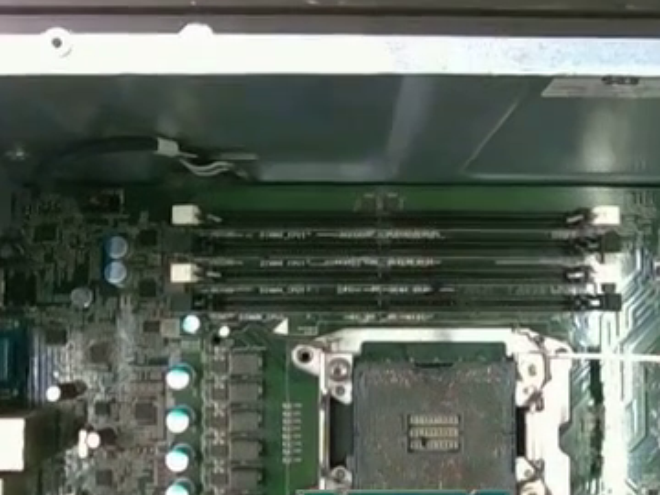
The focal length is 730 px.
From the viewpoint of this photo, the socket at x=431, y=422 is 0.261 m away.
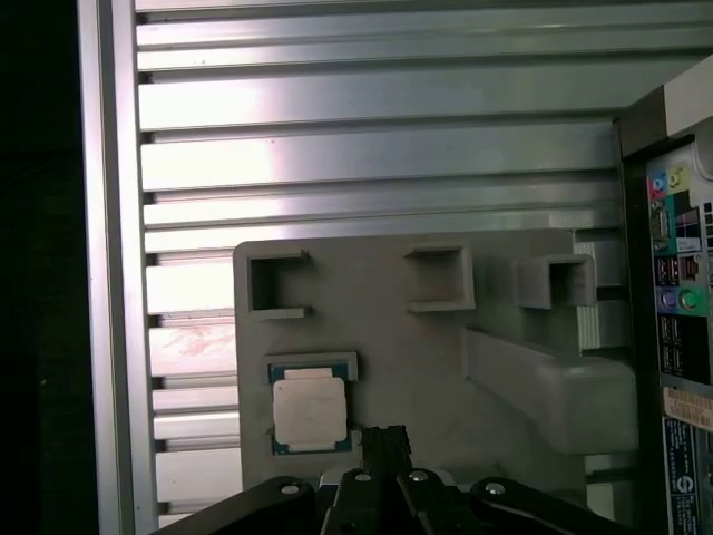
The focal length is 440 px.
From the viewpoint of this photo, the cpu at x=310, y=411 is 0.261 m away.
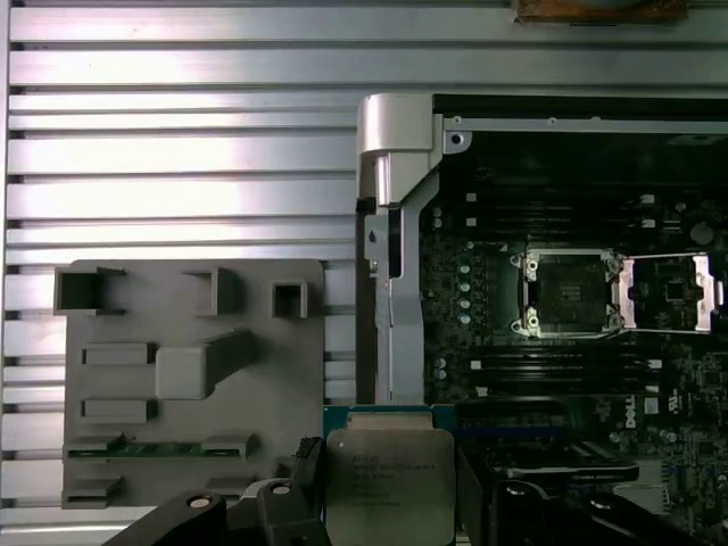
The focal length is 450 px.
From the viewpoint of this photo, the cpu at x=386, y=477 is 0.149 m away.
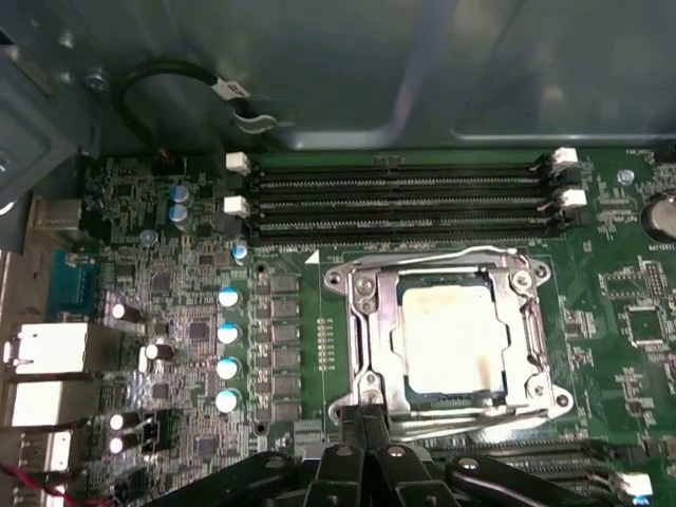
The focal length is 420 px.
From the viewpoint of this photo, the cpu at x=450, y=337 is 0.174 m away.
